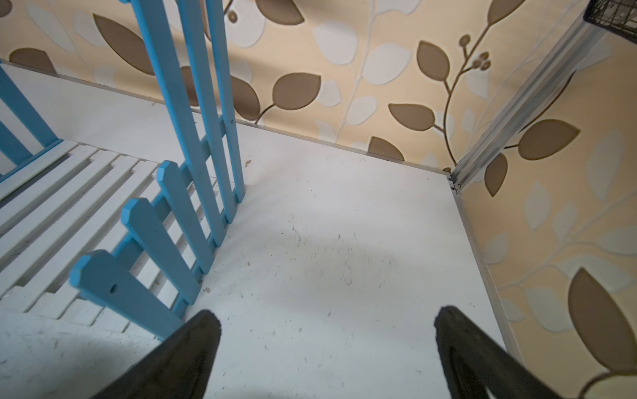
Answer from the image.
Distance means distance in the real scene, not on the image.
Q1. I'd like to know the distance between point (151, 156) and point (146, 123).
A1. 9.8 cm

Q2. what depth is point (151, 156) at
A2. 40.6 cm

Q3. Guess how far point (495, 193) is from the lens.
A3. 45.9 cm

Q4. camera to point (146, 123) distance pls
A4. 45.5 cm

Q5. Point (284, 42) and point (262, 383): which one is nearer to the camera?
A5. point (262, 383)

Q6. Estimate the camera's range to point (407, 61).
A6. 40.0 cm

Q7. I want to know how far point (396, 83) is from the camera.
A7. 42.8 cm

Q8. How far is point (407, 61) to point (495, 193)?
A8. 31.0 cm

